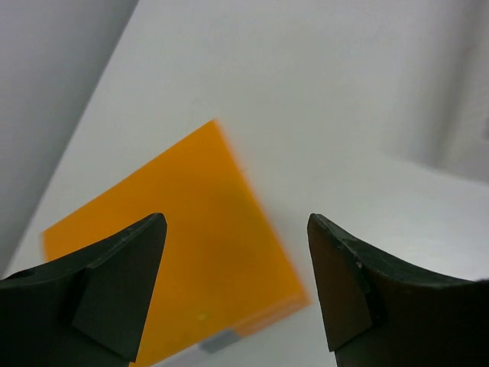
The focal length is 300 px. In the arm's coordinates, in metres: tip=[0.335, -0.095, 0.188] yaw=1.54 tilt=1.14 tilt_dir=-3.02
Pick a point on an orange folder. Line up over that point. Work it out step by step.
Orange folder: at (228, 278)
Going straight down, the gripper lands at: (296, 239)
Offset right in the picture ≈ -0.075 m
Offset up in the picture ≈ -0.041 m
Picture right, in the arm's axes = (cos(yaw), sin(yaw)) = (cos(1.54), sin(1.54)) = (0.031, 1.000)
Picture up, in the arm's axes = (-sin(yaw), cos(yaw)) = (-1.000, 0.031)
Move = offset right × picture right + offset up × picture up = -0.075 × (0.031, 1.000) + (-0.041) × (-1.000, 0.031) = (0.039, -0.076) m
Goal = tip + move = (0.335, -0.095) + (0.039, -0.076) = (0.374, -0.171) m
Distance to move = √(0.039² + (-0.076)²) = 0.085 m
Lined up before the move (within 0.02 m)? 0.085 ≥ 0.02, so no
